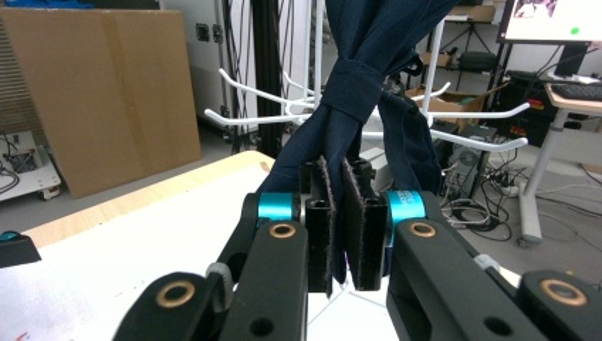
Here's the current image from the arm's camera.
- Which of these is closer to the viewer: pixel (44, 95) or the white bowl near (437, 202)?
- Not in view
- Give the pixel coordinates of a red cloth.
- Not in this picture
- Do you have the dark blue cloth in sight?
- Yes
